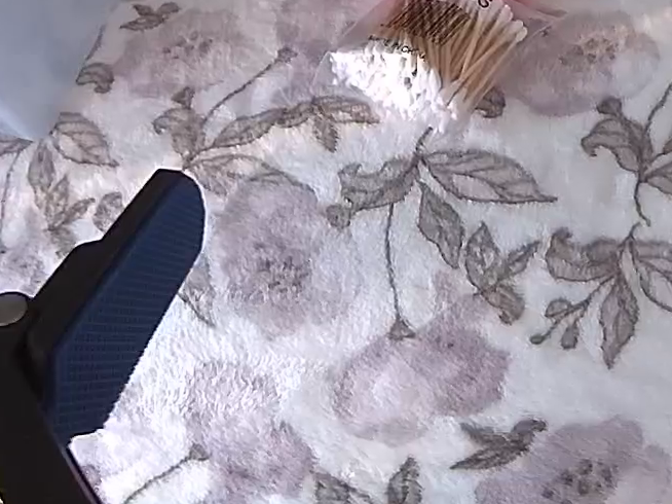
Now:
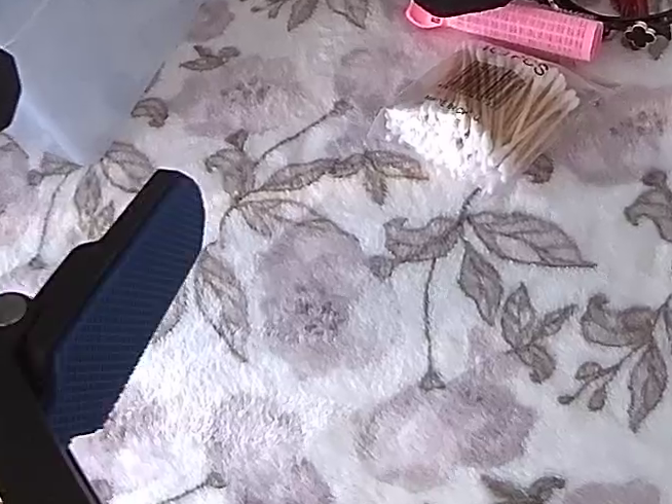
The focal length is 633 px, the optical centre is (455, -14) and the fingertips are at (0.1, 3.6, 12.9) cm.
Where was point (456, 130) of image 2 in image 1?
[403, 69]
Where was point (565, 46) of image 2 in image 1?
out of view
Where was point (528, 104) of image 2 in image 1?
[475, 38]
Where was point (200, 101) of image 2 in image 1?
[143, 61]
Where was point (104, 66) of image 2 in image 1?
[44, 35]
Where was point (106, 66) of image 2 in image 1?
[46, 35]
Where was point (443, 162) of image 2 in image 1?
[392, 103]
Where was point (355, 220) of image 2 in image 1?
[307, 170]
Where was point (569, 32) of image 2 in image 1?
out of view
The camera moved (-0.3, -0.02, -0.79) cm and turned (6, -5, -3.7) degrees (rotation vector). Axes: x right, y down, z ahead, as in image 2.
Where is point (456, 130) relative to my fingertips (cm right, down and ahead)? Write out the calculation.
Same point in image 1: (403, 69)
Lens distortion: small
Corrected for the turn = (403, 69) rotated by (-6, 5, 3.7) degrees = (450, 135)
Disparity in x = 450 − 456 = -6 px, too small to triangulate
Estimated depth ≈ 27.6 cm
Right of the camera = (x − centre x) × depth / focal length = (456 − 455) × 27.6 / 633 = 0.0 cm
Down from the camera = (y − centre y) × depth / focal length = (130 − (-14)) × 27.6 / 633 = 6.3 cm
Offset = (right, down, depth) − fingertips = (0.0, 6.3, 27.6) − (0.1, 3.6, 12.9) = (-0.1, 2.7, 14.7) cm
Between the fingers? no
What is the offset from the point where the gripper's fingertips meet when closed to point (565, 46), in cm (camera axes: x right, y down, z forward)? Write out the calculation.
Same point in image 1: out of view, so can't triangulate
Estimated depth ≈ 31.0 cm
Right of the camera = (x − centre x) × depth / focal length = (565 − 455) × 31.0 / 633 = 5.4 cm
Down from the camera = (y − centre y) × depth / focal length = (46 − (-14)) × 31.0 / 633 = 2.9 cm
Offset = (right, down, depth) − fingertips = (5.4, 2.9, 31.0) − (0.1, 3.6, 12.9) = (5.3, -0.7, 18.1) cm
Between the fingers? no
